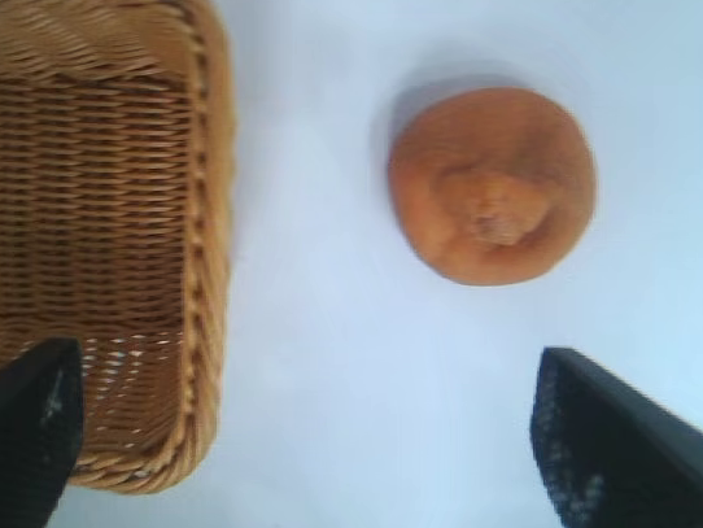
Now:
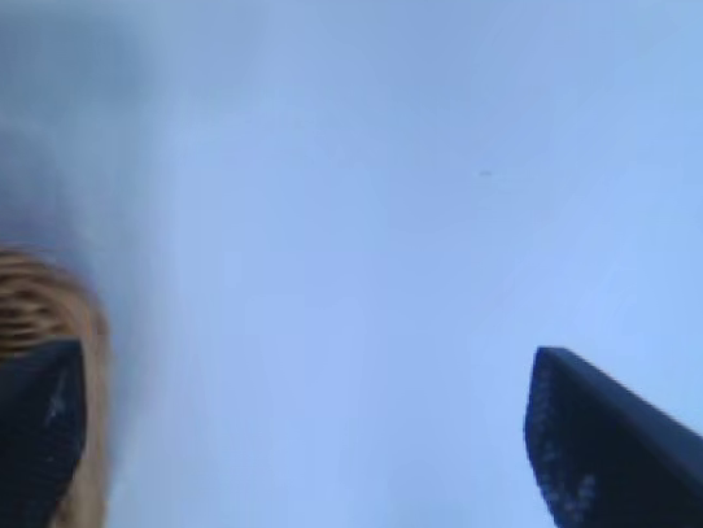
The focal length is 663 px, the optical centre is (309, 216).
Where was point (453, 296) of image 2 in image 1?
[574, 85]
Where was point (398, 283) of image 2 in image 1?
[515, 72]
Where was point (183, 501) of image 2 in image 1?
[291, 286]
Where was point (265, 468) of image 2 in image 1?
[370, 259]
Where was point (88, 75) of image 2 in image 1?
out of view
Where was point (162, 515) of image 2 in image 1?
[271, 299]
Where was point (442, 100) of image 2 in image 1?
out of view
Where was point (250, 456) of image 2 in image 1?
[357, 245]
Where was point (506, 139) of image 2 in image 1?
out of view
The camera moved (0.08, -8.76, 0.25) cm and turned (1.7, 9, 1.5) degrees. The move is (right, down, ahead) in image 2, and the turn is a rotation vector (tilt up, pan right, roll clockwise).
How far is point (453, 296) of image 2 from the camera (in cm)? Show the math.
Match in image 1: (574, 85)
Lens distortion: small
Corrected for the turn = (574, 85) rotated by (-1.7, -9, -1.5) degrees = (455, 106)
Shift in y = 106 - 296 = -190 px
Pixels from centre = 106 - 216 = -110 px
Depth = (focal length · move down - pixels from centre · move ahead) / shift = (663 · (-8.76) - (-110) · 0.25) / (-190) = (-5807.88 - (-27.5)) / (-190) = -5780.38 / (-190) = 30.4 cm
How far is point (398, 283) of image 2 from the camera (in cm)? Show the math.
Match in image 1: (515, 72)
Lens distortion: small
Corrected for the turn = (515, 72) rotated by (-1.7, -9, -1.5) degrees = (401, 93)
Shift in y = 93 - 283 = -190 px
Pixels from centre = 93 - 216 = -123 px
Depth = (focal length · move down - pixels from centre · move ahead) / shift = (663 · (-8.76) - (-123) · 0.25) / (-190) = (-5807.88 - (-30.75)) / (-190) = -5777.13 / (-190) = 30.4 cm
